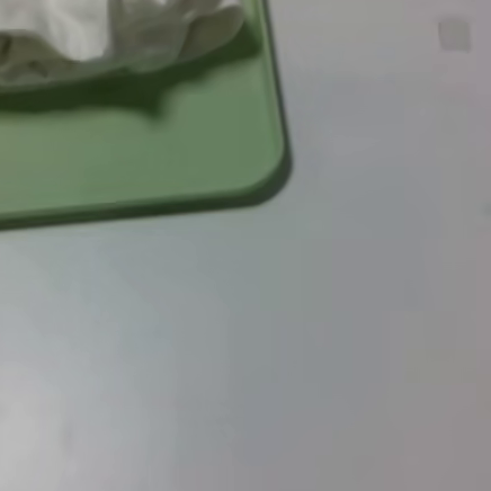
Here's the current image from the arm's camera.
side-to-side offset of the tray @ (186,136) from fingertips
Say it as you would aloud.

Left seven millimetres.

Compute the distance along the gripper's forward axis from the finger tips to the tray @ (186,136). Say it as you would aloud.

Three hundred twelve millimetres.

